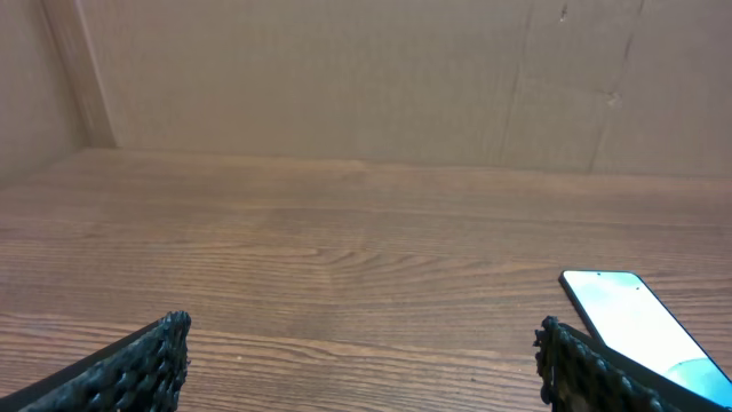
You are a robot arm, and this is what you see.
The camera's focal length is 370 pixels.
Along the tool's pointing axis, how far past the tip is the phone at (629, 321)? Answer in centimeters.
16.7 cm.
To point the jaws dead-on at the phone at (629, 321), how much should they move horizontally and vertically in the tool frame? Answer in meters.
0.222 m right; 0.151 m down.
